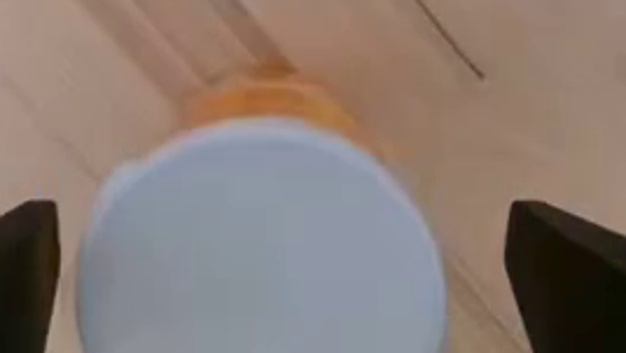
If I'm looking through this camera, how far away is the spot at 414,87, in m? 0.154 metres
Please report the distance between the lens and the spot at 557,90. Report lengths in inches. 6.1 inches
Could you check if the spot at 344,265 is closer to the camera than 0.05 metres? no
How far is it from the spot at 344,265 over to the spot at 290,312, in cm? 0.9 centimetres
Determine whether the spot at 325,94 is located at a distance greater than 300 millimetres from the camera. no
